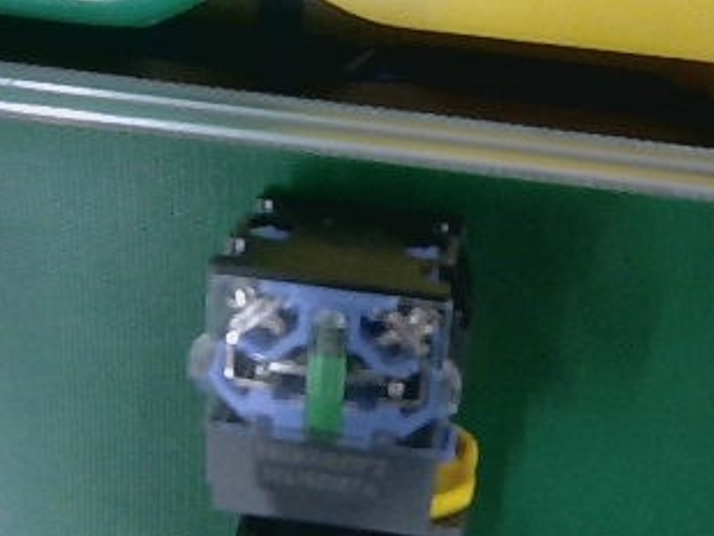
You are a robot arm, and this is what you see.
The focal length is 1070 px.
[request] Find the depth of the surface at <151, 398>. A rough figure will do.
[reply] 24 cm
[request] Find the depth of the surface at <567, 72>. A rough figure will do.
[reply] 21 cm
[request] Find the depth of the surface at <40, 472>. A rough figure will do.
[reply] 25 cm
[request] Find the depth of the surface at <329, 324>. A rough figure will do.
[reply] 19 cm
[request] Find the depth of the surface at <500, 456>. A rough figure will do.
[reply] 23 cm
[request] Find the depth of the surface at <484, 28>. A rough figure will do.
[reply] 19 cm
